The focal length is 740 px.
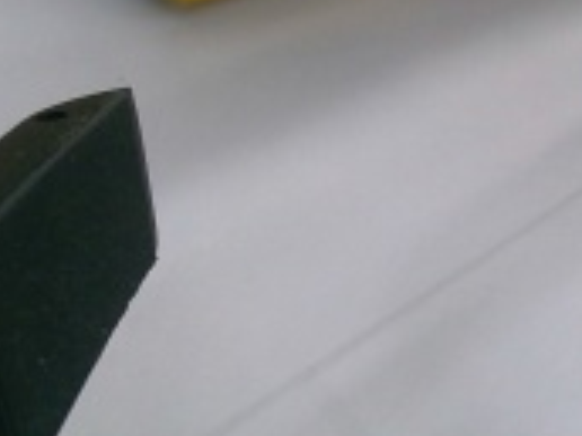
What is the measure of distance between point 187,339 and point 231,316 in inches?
0.52

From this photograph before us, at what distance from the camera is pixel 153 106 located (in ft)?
0.875

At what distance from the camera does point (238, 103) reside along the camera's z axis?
269mm

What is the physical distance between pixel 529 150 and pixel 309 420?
0.130 metres

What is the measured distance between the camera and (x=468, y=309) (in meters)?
0.210

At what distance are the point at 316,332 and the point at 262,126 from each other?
86 mm

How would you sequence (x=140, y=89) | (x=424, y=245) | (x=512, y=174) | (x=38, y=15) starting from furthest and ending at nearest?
(x=38, y=15) > (x=140, y=89) > (x=512, y=174) > (x=424, y=245)

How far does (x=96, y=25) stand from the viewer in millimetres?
298

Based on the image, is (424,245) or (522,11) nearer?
(424,245)

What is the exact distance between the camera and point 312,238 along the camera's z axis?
0.228 meters

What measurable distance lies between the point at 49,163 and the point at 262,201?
6.22 inches

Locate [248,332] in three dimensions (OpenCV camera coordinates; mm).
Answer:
(-11, 31, 205)

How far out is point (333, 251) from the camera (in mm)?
224

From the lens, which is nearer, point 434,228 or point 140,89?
point 434,228

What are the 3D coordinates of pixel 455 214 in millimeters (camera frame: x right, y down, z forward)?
(53, -1, 235)

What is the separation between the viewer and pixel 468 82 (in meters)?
0.281

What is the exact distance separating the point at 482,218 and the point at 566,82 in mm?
89

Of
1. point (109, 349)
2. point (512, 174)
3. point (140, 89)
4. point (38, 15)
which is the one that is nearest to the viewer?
point (109, 349)

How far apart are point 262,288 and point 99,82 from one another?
0.357ft

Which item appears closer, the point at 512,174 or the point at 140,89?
the point at 512,174

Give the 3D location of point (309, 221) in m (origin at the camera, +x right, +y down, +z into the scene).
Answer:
(0.006, 0.001, 0.232)

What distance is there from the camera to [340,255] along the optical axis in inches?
8.78

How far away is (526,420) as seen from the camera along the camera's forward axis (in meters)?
0.187
